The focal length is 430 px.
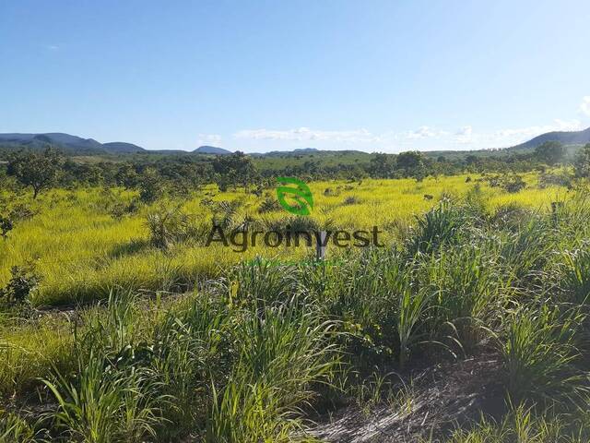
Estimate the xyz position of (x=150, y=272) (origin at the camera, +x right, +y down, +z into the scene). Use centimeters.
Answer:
(-218, 77, 647)

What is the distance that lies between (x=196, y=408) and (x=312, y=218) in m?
8.39

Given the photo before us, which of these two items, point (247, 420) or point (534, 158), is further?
point (534, 158)

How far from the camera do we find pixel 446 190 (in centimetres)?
1919

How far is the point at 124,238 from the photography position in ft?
33.7

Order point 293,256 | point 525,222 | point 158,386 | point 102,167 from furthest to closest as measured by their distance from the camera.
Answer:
point 102,167
point 293,256
point 525,222
point 158,386

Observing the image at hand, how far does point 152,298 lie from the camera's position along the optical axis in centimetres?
598

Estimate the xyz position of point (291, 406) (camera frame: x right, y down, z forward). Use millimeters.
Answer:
(-23, 1340, 3100)

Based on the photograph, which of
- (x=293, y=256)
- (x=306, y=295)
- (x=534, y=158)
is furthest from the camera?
(x=534, y=158)

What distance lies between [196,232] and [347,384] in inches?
273

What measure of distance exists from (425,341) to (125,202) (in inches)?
663

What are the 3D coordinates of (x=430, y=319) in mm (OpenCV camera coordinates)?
(1208, 872, 3799)

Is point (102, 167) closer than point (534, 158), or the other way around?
point (102, 167)

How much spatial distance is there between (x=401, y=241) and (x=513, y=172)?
88.2ft

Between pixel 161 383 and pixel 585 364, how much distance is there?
3230mm

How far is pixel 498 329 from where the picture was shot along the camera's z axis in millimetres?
3885

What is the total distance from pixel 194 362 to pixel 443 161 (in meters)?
54.5

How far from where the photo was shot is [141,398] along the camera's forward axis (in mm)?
2949

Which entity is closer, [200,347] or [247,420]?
[247,420]

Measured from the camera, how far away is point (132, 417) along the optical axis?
2.65 m

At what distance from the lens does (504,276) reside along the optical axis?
4.27 m

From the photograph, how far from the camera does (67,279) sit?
6.22 m

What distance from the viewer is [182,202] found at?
57.8ft
